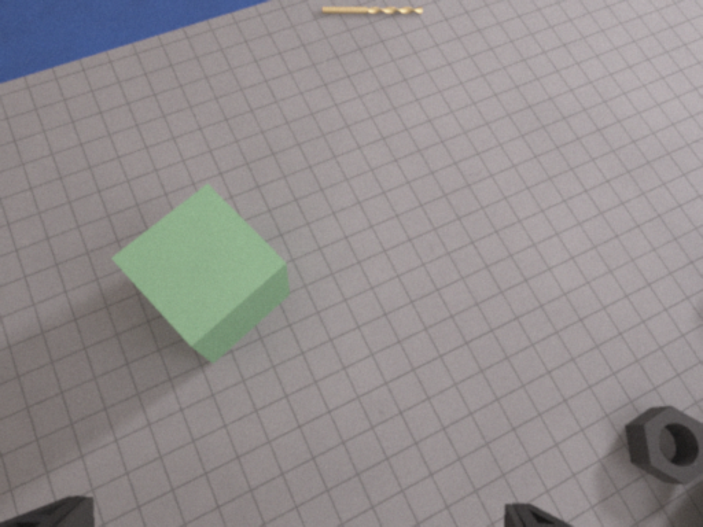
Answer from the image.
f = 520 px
Quick sanity check: the cube at (206, 272) more than 10 inches out from the camera? No
Which one is closer to the lens, the nut at (681, 435) or the surface at (503, 74), in this image? The nut at (681, 435)
What distance separates the nut at (681, 435) from the cube at (206, 272)? [inches] No need to be exact. 8 inches
Depth comparison between the surface at (180, 217) and the surface at (401, 239): which is farther? The surface at (401, 239)
How much distance separates the camera from the surface at (70, 271)? [inches] No need to be exact. 9 inches
Measure the straight-line distance from the surface at (385, 441) to the surface at (401, 239). [inches] No need to be exact. 3 inches
